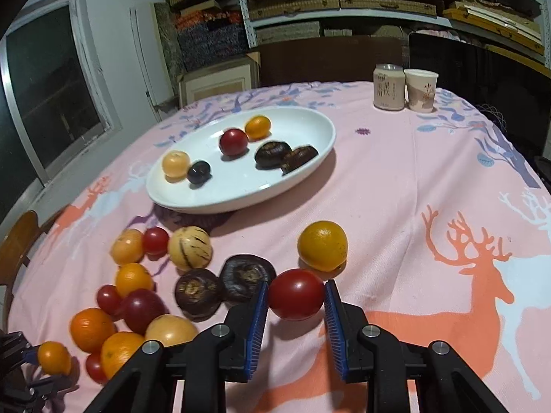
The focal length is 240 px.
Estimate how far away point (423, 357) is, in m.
0.067
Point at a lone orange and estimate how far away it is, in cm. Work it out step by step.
Position in the image: (323, 246)
Opposite edges: (297, 246), (347, 246)
Size in pixels = 347 − 297 = 50 px
Actual size ≈ 3.6 cm
Distance from the camera = focal length × actual size ÷ size in pixels = 240 × 3.6 ÷ 50 = 17.3 cm
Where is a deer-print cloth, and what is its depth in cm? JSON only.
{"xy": [467, 273], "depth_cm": 14.9}
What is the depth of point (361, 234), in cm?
19.2
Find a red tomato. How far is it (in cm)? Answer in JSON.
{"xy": [296, 294], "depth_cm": 11.7}
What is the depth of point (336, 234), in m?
0.162
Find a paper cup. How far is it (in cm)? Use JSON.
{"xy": [421, 90], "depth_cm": 34.8}
